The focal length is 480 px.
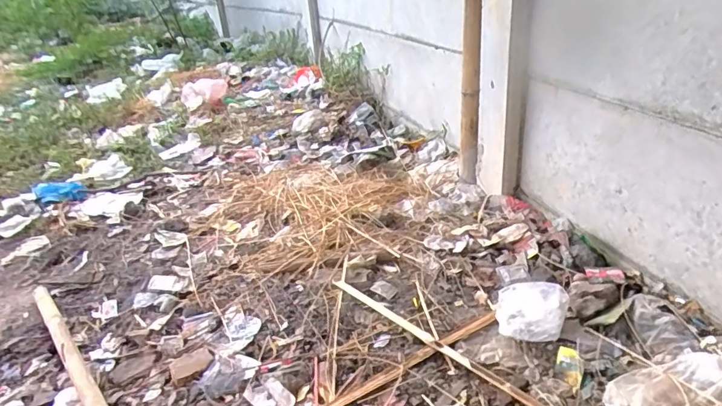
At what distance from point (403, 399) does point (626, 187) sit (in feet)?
2.48

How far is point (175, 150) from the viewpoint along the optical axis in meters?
2.15

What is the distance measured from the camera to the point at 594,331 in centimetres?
112.2

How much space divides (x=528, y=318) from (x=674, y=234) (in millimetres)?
380

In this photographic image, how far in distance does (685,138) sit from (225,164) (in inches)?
64.94

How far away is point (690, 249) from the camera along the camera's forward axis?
1.06 meters

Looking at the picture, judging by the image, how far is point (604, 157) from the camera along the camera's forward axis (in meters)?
1.24

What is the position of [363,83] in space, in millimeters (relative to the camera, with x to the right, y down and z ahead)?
(16, -690, 2766)

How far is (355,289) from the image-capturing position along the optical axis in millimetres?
1292

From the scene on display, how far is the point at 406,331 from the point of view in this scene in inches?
45.31

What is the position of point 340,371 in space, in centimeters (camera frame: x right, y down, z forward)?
(-4.5, 37.9, 107.4)

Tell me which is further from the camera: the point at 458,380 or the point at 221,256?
the point at 221,256

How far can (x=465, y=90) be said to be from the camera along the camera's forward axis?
1.66m

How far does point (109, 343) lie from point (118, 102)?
1705 millimetres

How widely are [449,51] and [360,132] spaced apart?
57.5 centimetres

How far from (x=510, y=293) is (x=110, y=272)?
115.8 centimetres

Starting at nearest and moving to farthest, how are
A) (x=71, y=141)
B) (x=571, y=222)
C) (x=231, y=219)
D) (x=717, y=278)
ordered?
(x=717, y=278) → (x=571, y=222) → (x=231, y=219) → (x=71, y=141)

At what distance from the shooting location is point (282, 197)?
1.74 m

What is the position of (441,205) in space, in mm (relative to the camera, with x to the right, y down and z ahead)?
(280, 9, 1659)

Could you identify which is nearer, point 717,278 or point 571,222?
point 717,278

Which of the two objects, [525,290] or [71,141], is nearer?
[525,290]

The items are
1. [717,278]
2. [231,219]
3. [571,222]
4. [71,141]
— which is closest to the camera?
[717,278]

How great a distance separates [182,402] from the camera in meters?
1.04
